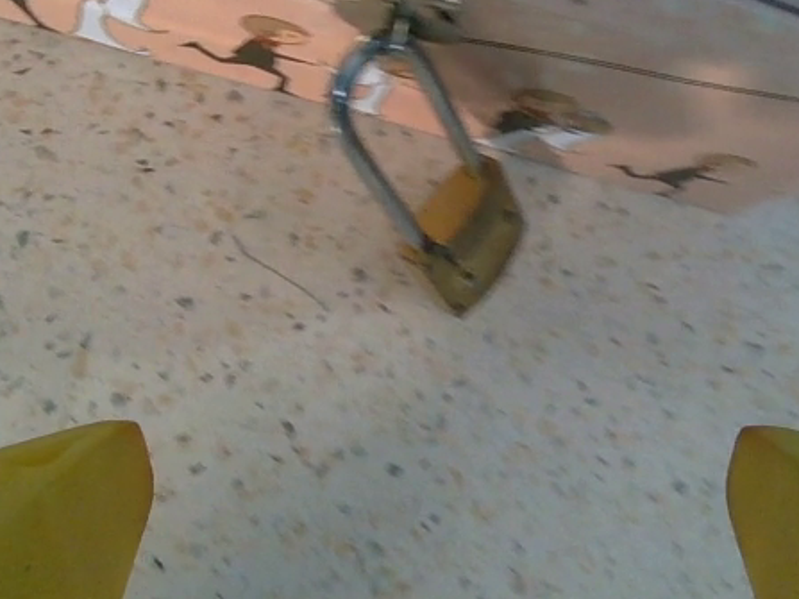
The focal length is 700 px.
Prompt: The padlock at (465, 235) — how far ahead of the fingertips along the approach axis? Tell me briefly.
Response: The along-axis distance from the fingertips to the padlock at (465, 235) works out to 6.4 centimetres.

